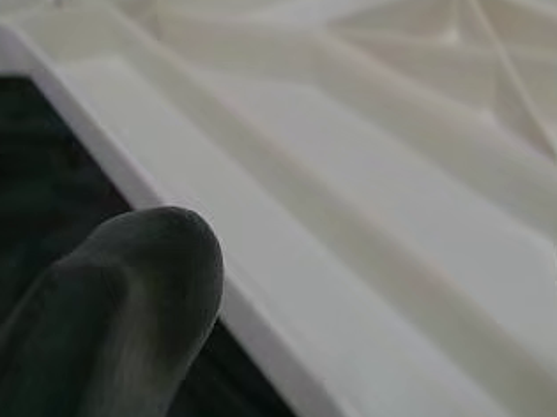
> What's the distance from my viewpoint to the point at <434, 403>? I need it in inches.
About 7 in from the camera.
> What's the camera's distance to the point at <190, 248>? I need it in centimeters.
It's 9 cm away.
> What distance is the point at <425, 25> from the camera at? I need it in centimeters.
The camera is 34 cm from the point at <425, 25>.
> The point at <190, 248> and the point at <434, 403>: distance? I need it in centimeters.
Best guess: 10 cm.
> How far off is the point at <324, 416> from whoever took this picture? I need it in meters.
It's about 0.18 m away.
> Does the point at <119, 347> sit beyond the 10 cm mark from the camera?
No
